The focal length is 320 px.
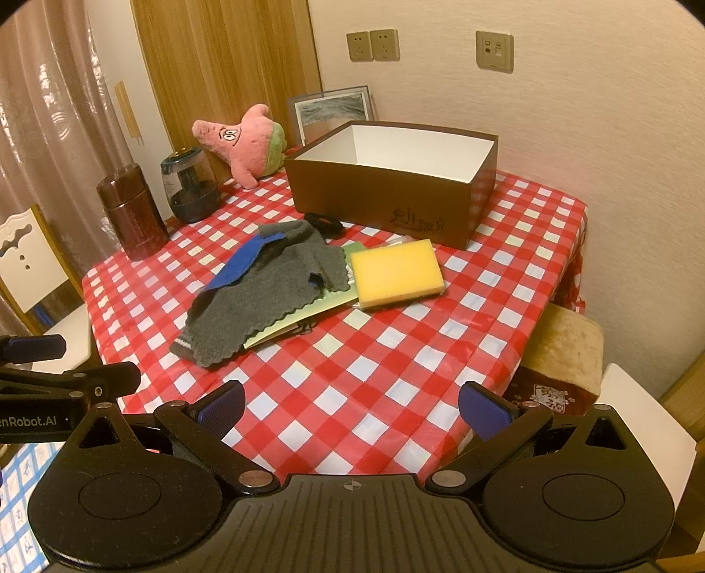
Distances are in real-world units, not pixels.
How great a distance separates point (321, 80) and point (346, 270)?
2.529 ft

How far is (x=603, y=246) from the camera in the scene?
1.896ft

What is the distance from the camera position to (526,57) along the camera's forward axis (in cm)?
45.0

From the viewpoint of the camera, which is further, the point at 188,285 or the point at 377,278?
the point at 188,285

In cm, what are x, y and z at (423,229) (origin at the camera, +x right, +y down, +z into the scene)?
(11.2, -11.9, 50.3)

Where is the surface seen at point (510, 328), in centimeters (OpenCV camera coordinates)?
(19.6, 2.8, 37.6)

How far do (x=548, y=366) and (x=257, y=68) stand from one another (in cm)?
99.3

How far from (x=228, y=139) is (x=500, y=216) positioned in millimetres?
628

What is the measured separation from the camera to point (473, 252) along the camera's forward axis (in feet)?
1.584

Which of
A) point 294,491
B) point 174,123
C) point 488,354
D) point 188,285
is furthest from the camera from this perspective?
point 174,123

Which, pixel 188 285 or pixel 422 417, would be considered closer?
pixel 422 417

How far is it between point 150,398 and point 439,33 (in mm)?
884

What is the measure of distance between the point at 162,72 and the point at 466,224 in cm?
74.1

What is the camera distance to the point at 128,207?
53.2cm

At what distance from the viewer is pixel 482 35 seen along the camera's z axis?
1.553 feet

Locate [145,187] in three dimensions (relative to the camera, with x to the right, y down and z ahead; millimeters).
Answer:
(-430, -245, 556)

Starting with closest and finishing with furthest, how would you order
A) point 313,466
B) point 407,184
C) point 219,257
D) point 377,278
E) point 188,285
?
point 313,466 → point 377,278 → point 407,184 → point 188,285 → point 219,257

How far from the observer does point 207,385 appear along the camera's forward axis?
373 millimetres

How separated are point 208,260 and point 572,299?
821mm

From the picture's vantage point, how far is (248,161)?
0.708 m

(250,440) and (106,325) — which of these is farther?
(106,325)

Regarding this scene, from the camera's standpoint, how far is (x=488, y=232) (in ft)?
1.687

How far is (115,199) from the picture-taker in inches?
20.02
